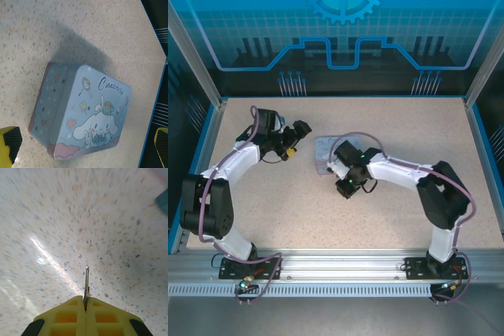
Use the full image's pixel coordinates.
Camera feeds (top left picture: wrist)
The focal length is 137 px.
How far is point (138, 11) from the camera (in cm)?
41.9
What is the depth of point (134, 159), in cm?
61.8
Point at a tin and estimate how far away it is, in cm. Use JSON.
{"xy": [88, 105], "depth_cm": 19.5}
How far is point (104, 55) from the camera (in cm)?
32.8
